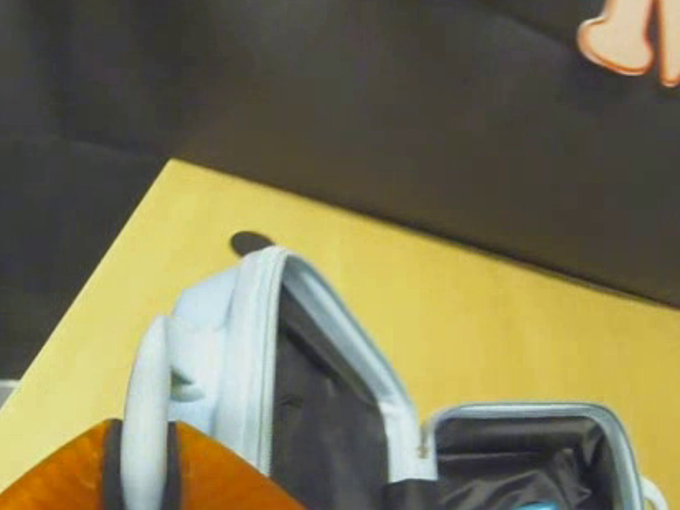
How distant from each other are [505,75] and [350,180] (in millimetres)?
239

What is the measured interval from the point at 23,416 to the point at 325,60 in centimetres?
48.4

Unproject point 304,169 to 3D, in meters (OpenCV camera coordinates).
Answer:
(-0.041, -0.118, 0.638)

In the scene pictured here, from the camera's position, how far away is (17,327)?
2.585ft

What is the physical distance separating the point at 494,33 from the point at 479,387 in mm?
410

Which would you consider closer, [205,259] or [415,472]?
[415,472]

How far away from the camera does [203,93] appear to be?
1.827 ft

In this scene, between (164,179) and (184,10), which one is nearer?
(184,10)

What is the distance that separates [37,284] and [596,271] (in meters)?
0.872

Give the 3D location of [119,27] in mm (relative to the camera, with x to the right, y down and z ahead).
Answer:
(-226, -285, 490)

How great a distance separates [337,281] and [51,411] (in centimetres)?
33.5

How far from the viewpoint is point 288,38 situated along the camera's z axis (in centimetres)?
51.7

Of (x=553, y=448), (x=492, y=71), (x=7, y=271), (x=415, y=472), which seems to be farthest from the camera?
(x=7, y=271)

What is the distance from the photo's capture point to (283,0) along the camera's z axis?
48.7cm

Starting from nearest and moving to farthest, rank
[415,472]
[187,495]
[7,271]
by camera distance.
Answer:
[187,495], [415,472], [7,271]

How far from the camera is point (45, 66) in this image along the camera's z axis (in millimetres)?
510

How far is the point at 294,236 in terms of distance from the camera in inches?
24.25

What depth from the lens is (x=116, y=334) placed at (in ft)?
1.362

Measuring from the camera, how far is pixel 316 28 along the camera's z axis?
1.672ft

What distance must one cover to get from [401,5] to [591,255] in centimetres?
47.8

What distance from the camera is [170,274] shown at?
1.629ft

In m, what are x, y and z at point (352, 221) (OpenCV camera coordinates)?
(0.017, -0.047, 0.680)

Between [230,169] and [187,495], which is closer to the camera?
[187,495]
